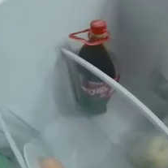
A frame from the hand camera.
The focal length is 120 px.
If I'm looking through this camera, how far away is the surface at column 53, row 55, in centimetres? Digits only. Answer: 27.2
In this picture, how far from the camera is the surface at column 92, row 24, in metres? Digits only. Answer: 0.234
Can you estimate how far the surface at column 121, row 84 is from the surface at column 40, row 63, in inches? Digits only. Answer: 13.5
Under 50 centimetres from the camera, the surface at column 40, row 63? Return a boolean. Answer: true
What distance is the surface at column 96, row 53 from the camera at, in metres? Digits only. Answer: 0.259
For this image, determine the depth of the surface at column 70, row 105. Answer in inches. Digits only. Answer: 17.9
